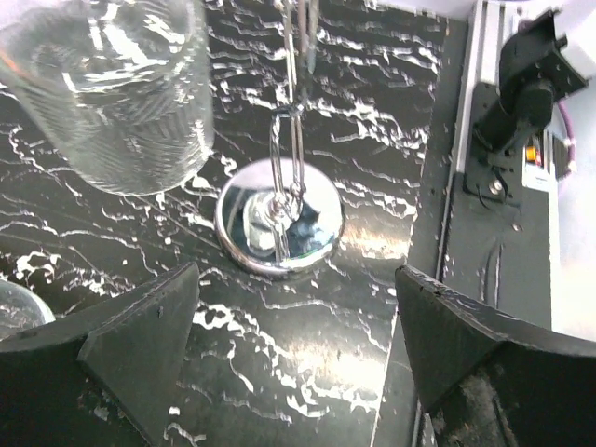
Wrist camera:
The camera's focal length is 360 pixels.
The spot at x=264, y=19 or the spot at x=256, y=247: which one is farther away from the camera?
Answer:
The spot at x=264, y=19
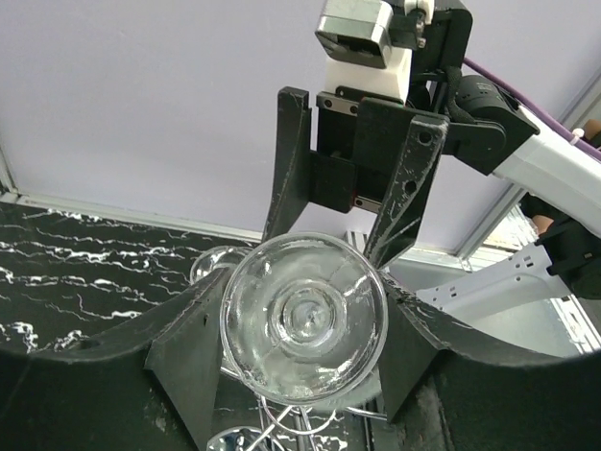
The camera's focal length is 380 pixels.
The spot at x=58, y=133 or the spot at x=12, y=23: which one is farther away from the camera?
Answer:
The spot at x=58, y=133
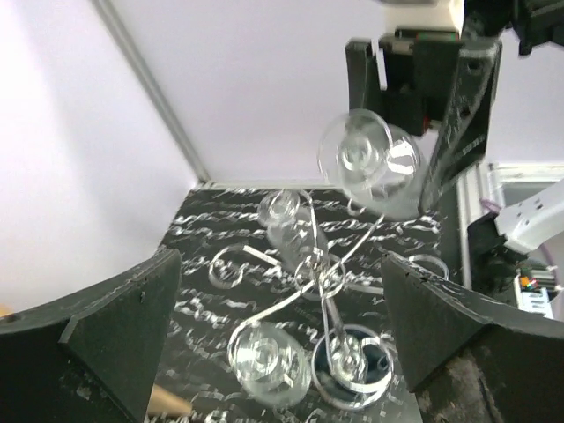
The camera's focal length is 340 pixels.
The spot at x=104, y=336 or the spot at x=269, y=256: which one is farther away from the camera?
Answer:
The spot at x=269, y=256
